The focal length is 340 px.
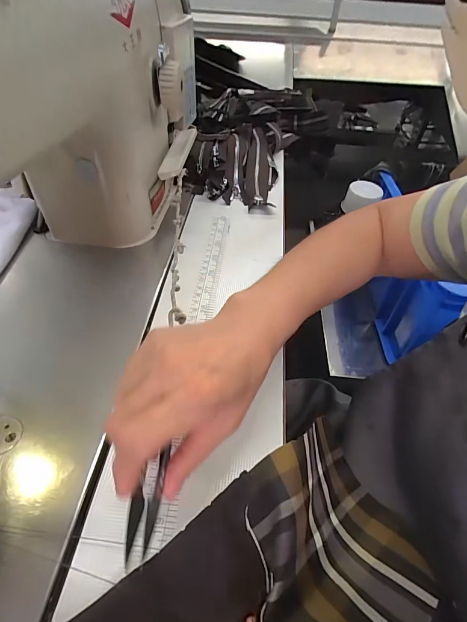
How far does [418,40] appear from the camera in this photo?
0.846 meters

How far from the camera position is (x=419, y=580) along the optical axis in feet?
0.606

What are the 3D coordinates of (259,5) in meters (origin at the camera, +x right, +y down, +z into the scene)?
(0.062, -0.741, 0.830)

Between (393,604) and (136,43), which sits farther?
(136,43)

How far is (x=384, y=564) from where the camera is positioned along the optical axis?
19.3cm

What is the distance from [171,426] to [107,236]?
27.1cm

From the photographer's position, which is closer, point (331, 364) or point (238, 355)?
point (238, 355)

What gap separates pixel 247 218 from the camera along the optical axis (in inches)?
16.85

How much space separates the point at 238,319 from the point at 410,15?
140.6 cm

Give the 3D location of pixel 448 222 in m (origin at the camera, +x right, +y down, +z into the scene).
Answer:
(0.163, -0.067, 0.261)

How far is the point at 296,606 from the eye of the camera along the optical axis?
16.1cm

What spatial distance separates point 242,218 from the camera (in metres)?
0.427

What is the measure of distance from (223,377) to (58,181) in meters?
0.269

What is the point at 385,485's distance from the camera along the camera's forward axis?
24.9cm

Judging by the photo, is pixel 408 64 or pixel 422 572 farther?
pixel 408 64

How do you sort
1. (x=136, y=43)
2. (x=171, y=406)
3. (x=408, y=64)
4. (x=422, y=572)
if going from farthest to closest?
(x=408, y=64) → (x=136, y=43) → (x=422, y=572) → (x=171, y=406)

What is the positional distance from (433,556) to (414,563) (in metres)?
0.011

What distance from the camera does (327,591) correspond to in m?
0.174

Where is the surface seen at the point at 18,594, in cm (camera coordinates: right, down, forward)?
(-11.3, 14.9, 18.0)

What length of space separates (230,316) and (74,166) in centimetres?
21.2

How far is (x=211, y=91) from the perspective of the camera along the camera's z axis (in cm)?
68.1

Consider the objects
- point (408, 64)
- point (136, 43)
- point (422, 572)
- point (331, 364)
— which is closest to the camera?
point (422, 572)

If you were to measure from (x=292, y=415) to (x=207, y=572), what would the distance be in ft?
0.955
